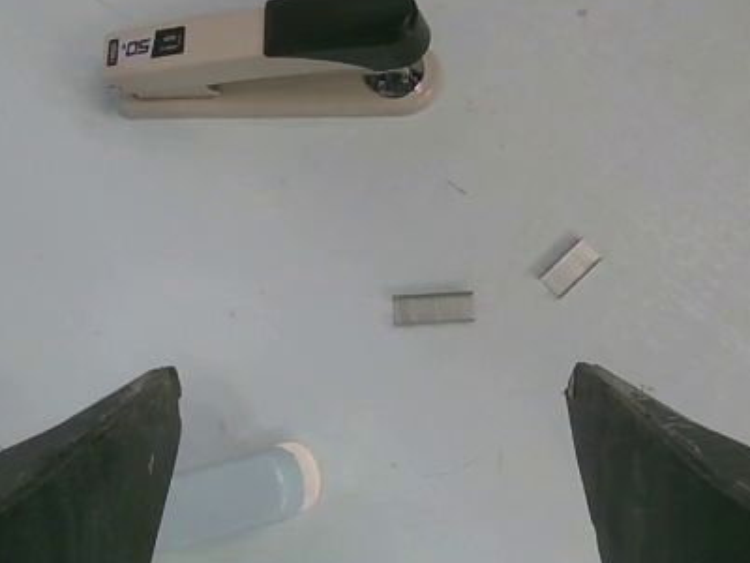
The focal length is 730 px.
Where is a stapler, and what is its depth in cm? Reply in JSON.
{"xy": [332, 53], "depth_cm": 29.2}
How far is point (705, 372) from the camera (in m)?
0.311
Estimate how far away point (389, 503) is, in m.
0.311
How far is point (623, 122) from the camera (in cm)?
33.2
